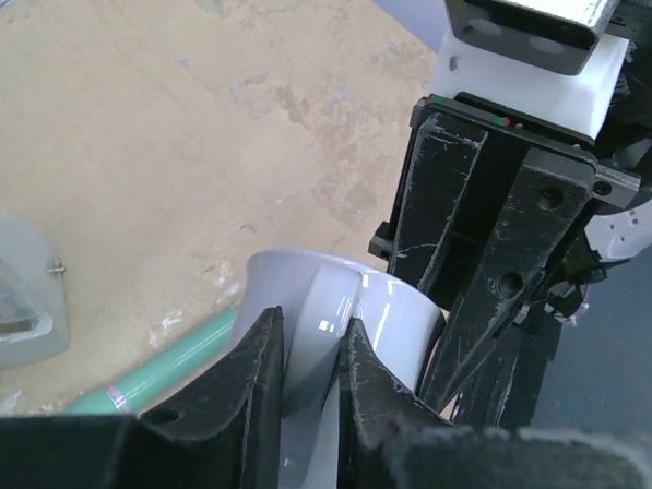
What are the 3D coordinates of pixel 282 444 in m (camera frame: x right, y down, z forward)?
(-0.012, 0.056, 0.131)

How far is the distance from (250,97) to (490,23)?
529mm

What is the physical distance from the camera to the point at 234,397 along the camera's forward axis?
8.2cm

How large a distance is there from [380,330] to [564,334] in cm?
64.4

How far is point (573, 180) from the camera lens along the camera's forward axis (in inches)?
5.53

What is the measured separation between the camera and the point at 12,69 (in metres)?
0.51

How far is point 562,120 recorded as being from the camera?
0.493ft

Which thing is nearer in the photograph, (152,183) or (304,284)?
(304,284)

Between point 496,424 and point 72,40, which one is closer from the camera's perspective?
point 72,40

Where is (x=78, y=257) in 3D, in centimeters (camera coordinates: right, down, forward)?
(-24.9, 1.3, 47.4)

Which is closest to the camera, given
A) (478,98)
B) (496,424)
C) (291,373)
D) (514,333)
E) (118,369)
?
(291,373)

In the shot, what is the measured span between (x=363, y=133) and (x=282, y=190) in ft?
0.54

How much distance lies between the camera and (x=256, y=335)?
11.8 centimetres

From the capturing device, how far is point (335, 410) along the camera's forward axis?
0.13 m

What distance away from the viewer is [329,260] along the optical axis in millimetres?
151

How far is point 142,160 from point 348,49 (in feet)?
1.21

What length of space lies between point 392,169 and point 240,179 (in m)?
0.23

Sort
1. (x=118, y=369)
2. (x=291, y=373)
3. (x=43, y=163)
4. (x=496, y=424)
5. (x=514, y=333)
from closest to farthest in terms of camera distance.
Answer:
1. (x=291, y=373)
2. (x=118, y=369)
3. (x=43, y=163)
4. (x=496, y=424)
5. (x=514, y=333)

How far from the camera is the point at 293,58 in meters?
0.67

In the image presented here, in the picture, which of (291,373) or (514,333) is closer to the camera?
(291,373)

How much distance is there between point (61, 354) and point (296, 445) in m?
0.39

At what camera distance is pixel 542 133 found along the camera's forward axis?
6.08 inches

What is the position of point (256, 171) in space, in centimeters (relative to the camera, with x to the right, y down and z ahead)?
(-8.7, -9.0, 58.6)
